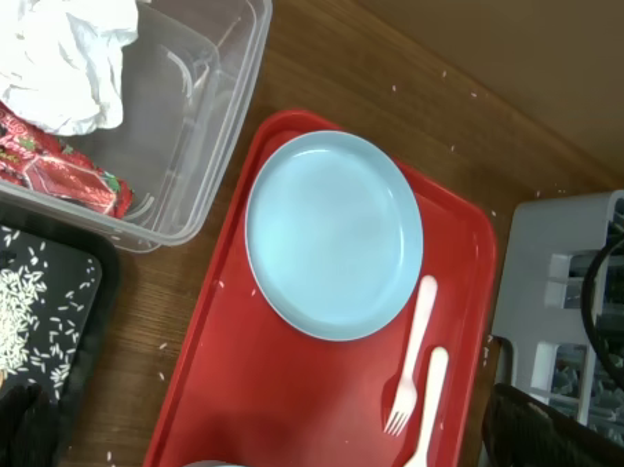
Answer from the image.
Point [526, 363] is 1.7 inches above the work surface.
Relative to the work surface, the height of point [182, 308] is 0.0 inches.
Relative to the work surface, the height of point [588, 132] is 1.0 inches.
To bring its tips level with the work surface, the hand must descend 10.2 inches.
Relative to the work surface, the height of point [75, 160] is 0.6 inches.
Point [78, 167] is 0.6 inches above the work surface.
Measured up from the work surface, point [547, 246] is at 1.9 inches.
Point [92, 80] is 1.2 inches above the work surface.
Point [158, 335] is 0.0 inches above the work surface.
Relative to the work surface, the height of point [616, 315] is 3.8 inches.
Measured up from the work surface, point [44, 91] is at 1.4 inches.
